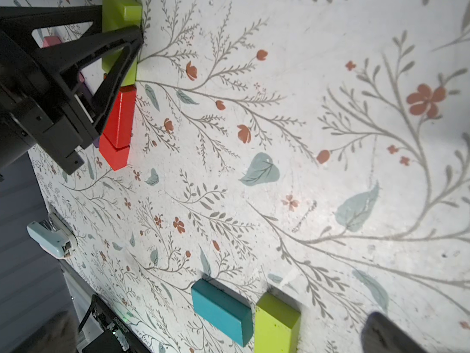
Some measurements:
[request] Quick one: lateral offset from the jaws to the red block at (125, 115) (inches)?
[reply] I'd say 3.5 in left.
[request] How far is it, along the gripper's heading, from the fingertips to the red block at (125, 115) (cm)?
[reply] Something like 18.7 cm.
